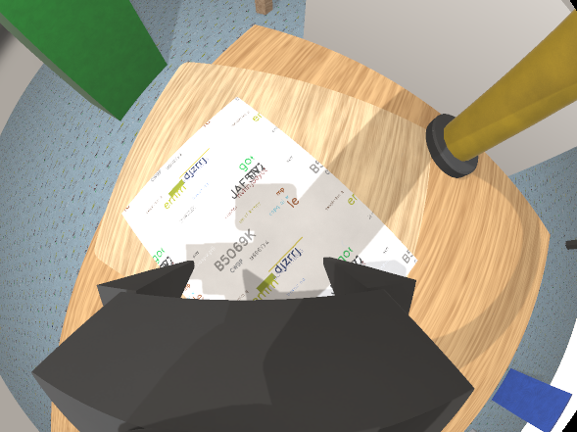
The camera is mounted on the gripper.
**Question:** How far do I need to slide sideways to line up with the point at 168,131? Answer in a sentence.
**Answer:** Measured sideways from the fingers, the position of the point at 168,131 is 12.1 cm left.

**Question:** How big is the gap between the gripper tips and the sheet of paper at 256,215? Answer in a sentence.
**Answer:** Measured from the fingertips, the sheet of paper at 256,215 is 8.8 cm away.

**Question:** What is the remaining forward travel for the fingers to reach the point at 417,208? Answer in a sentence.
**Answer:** To be level with the point at 417,208, the gripper must still advance 7.7 cm.

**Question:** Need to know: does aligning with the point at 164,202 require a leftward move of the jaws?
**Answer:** Yes.

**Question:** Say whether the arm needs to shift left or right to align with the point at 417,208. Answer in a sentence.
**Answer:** To reach the point at 417,208, the hand has to go right.

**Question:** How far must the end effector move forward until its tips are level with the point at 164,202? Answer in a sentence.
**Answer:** Along where the gripper points, the separation between its tips and the point at 164,202 is 9.6 cm.

